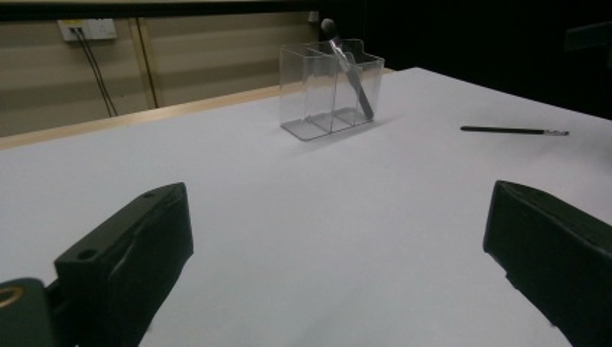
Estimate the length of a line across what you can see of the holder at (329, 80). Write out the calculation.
Physical span ≈ 13.1 cm
Edges: (280, 89), (378, 89)
Apparent span = 378 - 280 = 98 px
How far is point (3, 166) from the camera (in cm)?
30.8
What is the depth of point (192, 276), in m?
0.211
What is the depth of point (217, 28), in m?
1.442
